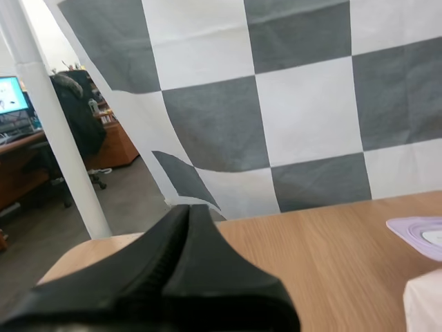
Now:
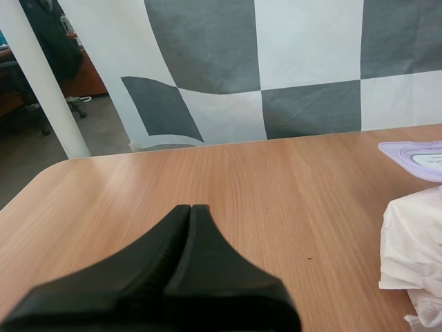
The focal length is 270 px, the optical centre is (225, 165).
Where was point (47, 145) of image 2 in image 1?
[67, 217]
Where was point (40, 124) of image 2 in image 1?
[63, 197]
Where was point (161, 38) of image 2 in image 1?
[177, 127]
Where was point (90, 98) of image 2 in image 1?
[110, 170]
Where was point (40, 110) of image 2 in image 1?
[64, 184]
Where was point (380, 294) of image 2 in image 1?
out of view
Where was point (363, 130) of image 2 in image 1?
[374, 198]
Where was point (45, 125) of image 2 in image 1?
[68, 198]
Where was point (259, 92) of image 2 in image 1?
[268, 168]
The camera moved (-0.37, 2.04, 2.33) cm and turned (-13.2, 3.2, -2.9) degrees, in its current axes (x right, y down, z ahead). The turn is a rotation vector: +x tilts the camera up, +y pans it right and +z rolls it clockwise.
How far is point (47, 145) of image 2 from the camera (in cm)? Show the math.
Same point in image 1: (67, 217)
Lens distortion: small
Corrected for the turn = (67, 217) rotated by (13.2, -3.2, 2.9) degrees = (48, 146)
Disparity in x = 48 - 47 = 1 px, too small to triangulate
Depth by eye: about 229.0 cm
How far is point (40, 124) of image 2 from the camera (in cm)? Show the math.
Same point in image 1: (63, 197)
Lens distortion: small
Corrected for the turn = (63, 197) rotated by (13.2, -3.2, 2.9) degrees = (41, 126)
Disparity in y = 126 - 124 = 2 px, too small to triangulate
Depth by eye: about 263.4 cm
